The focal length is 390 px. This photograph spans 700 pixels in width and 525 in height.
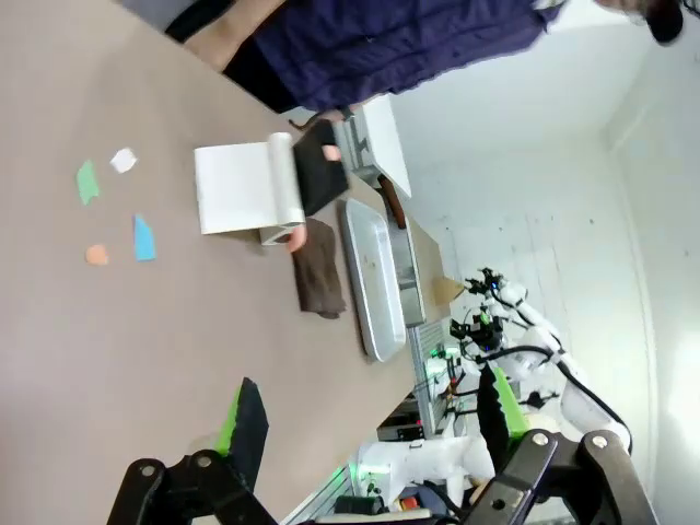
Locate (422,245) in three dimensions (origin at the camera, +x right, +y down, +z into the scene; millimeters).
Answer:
(476, -273, 2855)

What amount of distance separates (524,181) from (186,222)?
12.864 ft

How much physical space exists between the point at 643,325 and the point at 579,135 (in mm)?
2006

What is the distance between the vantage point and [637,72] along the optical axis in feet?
7.559

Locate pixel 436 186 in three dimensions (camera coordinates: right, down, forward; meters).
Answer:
(0.843, -1.026, 4.066)

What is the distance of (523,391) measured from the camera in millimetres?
2792

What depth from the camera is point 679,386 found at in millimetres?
2465

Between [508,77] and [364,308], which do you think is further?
[508,77]

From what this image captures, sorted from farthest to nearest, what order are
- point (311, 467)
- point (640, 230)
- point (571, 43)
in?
point (640, 230)
point (571, 43)
point (311, 467)

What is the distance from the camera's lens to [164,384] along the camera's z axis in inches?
12.26

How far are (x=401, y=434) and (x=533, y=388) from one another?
114.2cm

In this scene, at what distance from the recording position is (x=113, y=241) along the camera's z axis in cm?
28.7

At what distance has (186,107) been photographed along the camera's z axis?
401 mm

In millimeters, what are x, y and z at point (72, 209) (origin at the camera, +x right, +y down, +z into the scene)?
(-223, -57, 250)

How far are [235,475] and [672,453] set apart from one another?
408.1cm

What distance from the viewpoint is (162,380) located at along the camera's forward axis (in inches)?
12.24

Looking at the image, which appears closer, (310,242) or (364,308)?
(310,242)

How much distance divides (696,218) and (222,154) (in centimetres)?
301.7

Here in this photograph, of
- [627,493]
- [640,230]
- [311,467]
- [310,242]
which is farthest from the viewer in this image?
[640,230]

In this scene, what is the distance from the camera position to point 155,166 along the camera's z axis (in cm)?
34.6

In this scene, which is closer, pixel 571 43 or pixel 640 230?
pixel 571 43

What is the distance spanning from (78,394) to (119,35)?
1.146 feet

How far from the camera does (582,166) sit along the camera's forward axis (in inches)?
135.47
